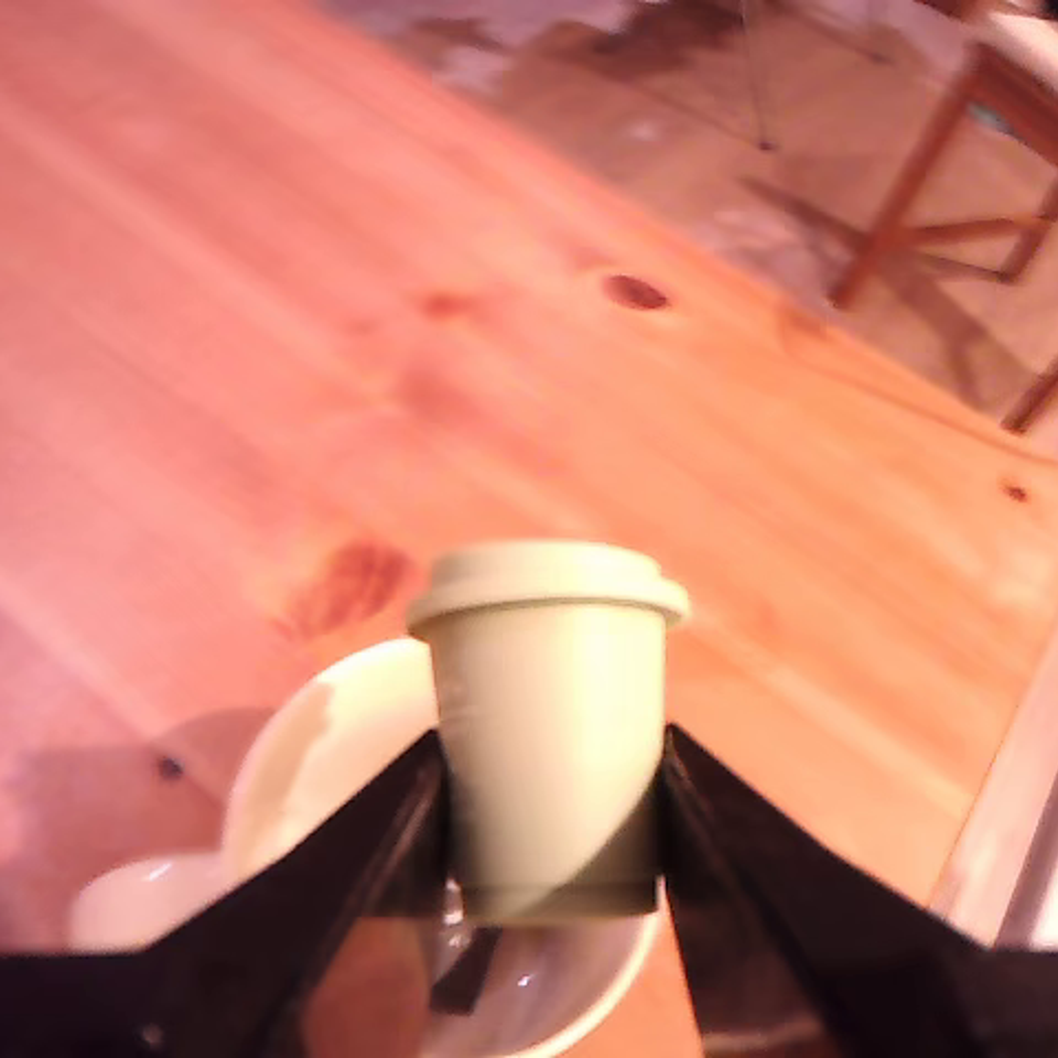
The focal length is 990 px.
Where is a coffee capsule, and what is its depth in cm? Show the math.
Pixel: (552, 739)
Edges: (548, 541), (548, 922)
Size in pixels = 922 - 541 = 381 px
Physical size ≈ 4.3 cm
Distance = focal length · physical size / size in pixels = 990 · 4.3 / 381 = 11.2 cm
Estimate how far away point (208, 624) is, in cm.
28.7
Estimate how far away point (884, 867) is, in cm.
28.5
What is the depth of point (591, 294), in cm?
41.3
